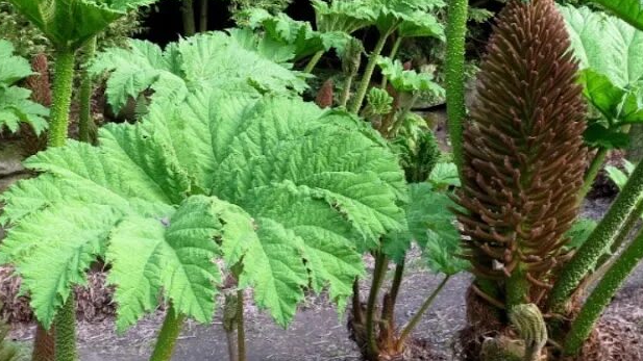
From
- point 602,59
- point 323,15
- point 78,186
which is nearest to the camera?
point 78,186

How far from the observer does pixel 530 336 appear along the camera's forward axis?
2.17 m

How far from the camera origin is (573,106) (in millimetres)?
2034

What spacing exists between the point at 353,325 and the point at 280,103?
1159 millimetres

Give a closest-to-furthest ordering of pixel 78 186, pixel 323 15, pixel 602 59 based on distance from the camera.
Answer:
pixel 78 186 → pixel 602 59 → pixel 323 15

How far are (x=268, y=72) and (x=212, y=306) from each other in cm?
136

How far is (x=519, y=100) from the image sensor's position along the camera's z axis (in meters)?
2.02

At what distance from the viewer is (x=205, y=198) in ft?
5.13

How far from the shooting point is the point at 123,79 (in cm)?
246

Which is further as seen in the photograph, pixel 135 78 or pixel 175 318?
pixel 135 78

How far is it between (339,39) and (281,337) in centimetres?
134

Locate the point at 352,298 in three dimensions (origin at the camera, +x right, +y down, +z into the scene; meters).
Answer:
(0.11, 0.42, 2.79)

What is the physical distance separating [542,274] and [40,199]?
1402 millimetres

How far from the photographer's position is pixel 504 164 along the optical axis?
2064 mm

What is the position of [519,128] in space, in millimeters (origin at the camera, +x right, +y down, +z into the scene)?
(501, -135, 2037)

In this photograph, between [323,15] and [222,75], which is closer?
[222,75]

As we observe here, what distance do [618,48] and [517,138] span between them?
67 cm

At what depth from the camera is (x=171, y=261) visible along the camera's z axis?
1.43 meters

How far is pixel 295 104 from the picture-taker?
180cm

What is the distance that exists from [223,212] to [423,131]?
1213mm

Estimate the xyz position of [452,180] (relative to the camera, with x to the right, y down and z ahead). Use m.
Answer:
(0.45, 0.00, 2.75)

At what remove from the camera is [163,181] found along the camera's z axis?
172 centimetres
